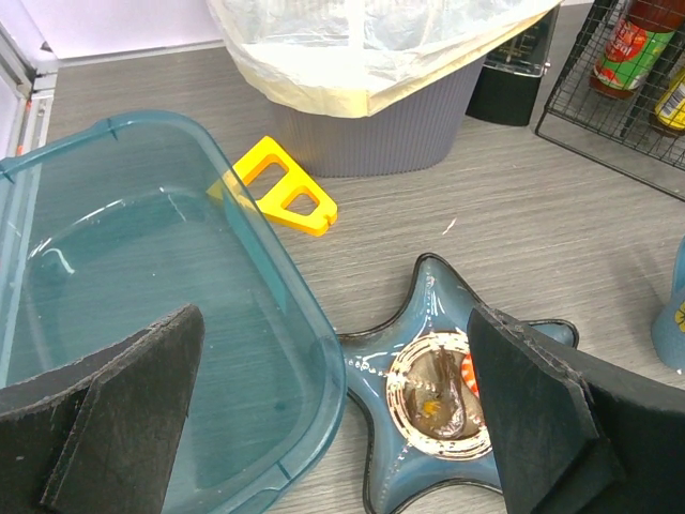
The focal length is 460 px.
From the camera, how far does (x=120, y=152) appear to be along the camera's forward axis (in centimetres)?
45.5

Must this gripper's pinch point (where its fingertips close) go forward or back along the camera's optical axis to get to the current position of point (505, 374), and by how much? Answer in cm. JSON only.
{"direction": "back", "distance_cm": 3.3}

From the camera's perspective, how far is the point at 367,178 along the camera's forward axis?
1.659ft

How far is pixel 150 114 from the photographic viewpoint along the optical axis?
44.0cm

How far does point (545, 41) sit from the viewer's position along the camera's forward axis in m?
0.491

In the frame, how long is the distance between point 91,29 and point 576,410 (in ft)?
2.334

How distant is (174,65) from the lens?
0.603m

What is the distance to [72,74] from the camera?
59.8cm

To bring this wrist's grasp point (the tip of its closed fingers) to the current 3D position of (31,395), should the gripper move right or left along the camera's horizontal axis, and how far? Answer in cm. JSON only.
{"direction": "left", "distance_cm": 5.2}

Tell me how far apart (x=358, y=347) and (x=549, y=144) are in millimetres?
338

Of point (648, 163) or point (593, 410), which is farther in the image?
point (648, 163)

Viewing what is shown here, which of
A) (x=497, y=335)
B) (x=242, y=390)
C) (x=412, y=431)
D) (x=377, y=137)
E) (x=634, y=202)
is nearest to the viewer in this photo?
(x=497, y=335)

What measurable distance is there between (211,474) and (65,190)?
0.305 metres

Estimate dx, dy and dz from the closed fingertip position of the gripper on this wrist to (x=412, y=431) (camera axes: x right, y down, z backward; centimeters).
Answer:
(5.7, 12.1, -21.9)

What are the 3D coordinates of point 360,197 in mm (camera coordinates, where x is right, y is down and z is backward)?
(19, -63, -493)

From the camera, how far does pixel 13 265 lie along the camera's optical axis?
44.6 cm

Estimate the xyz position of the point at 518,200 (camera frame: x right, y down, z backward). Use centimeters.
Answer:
(18.8, -6.0, -48.9)

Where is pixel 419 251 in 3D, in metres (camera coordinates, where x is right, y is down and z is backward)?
(0.077, -0.006, -0.461)

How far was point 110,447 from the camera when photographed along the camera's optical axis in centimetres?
8.8

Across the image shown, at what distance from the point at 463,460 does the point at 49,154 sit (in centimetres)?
44.9

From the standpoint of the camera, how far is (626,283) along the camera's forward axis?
440 mm

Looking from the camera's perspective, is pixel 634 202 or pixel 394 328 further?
pixel 634 202

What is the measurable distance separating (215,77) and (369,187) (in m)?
0.261

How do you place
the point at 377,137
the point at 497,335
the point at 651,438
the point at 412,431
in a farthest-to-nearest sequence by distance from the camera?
the point at 377,137, the point at 412,431, the point at 497,335, the point at 651,438

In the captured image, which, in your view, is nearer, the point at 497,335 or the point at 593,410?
the point at 593,410

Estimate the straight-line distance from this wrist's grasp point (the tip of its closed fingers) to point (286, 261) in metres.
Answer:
0.221

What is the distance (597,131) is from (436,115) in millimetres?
221
